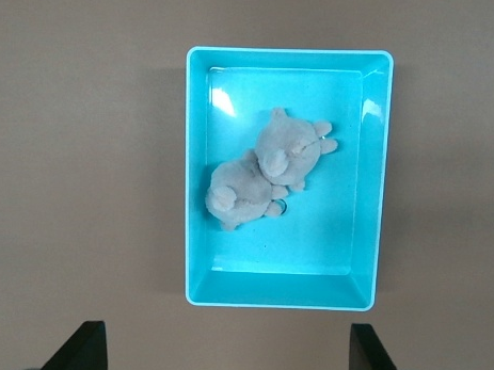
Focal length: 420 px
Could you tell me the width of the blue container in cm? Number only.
24.5

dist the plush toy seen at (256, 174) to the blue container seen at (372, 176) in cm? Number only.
15.1

